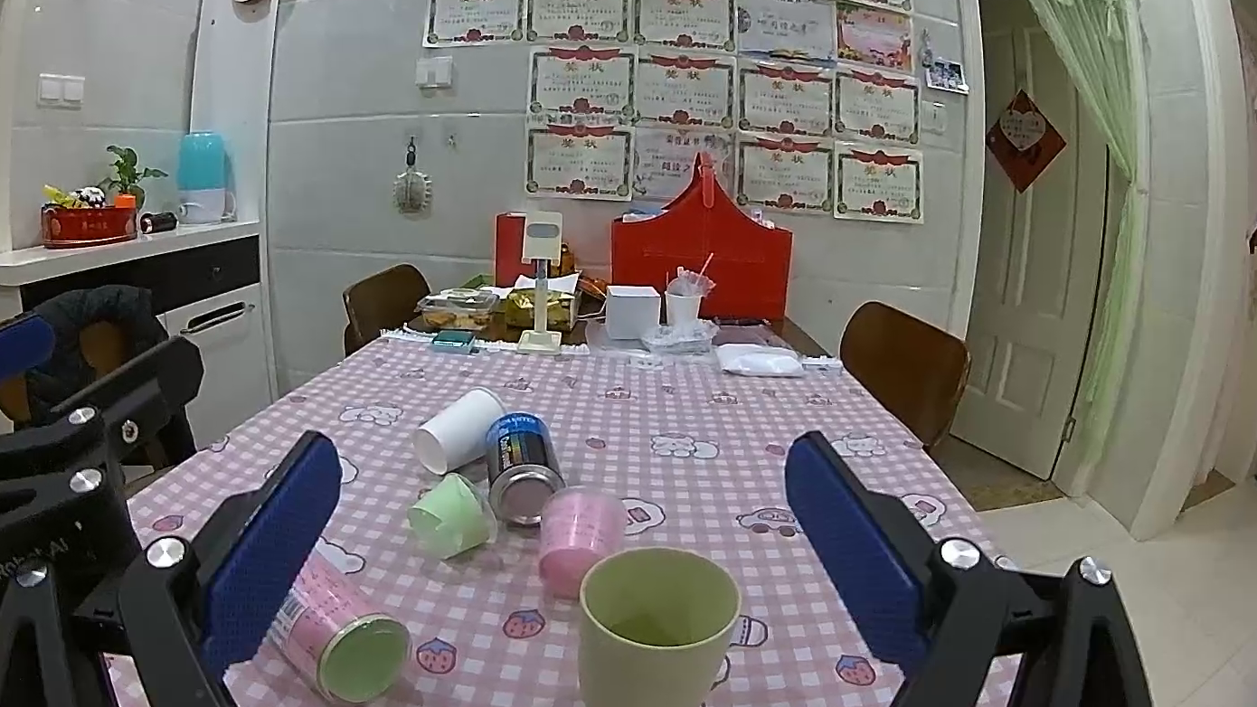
- Between the dark can located at (524, 475) and the white paper cup located at (454, 438), what's closest to the camera?
- The dark can is closer.
- How far should the jaws open to grab the white paper cup located at (454, 438) (inches)?
- That'd be about 2.3in.
